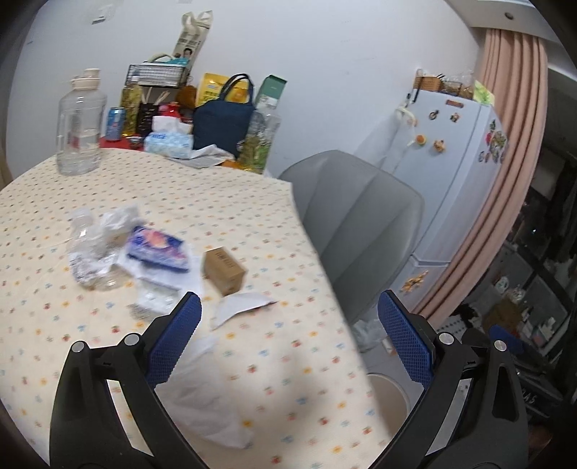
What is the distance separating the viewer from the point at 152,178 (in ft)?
1.278

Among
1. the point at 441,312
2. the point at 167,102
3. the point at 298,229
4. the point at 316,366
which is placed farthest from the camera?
the point at 441,312

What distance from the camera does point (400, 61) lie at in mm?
864

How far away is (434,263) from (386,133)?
77.2 cm

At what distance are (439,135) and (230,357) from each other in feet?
3.888

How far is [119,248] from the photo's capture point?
0.181 metres

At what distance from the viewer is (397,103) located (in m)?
1.011

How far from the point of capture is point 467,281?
0.969 metres

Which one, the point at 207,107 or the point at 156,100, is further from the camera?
the point at 156,100

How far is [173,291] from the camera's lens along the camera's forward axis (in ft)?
0.636

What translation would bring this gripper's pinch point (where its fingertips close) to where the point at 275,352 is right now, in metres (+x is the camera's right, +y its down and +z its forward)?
(-0.012, 0.080, 0.058)

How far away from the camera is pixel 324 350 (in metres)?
0.208

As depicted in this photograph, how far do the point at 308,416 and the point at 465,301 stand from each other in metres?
2.490

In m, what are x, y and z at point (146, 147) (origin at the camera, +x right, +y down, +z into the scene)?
(-0.372, -0.221, 0.466)

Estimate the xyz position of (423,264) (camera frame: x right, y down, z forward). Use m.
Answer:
(0.684, 0.168, 0.963)

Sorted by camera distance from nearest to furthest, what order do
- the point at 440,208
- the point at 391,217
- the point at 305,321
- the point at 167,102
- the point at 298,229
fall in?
1. the point at 305,321
2. the point at 298,229
3. the point at 391,217
4. the point at 167,102
5. the point at 440,208

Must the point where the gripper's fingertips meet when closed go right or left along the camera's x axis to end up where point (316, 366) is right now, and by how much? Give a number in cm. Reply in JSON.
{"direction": "right", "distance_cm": 2.8}

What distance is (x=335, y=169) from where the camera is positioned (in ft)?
2.236

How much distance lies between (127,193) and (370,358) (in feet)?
4.257

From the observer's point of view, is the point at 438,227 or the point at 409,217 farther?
the point at 438,227

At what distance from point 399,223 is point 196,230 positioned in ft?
1.526

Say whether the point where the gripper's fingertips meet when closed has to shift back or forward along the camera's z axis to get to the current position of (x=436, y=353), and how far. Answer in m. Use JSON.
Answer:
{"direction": "back", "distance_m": 0.071}

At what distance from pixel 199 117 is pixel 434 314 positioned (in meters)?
1.618

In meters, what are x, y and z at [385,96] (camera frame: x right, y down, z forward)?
(0.540, -0.748, 0.983)

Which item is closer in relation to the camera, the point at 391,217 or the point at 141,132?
the point at 391,217

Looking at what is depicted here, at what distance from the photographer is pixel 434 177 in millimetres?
865

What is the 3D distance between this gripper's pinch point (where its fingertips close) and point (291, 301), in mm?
136
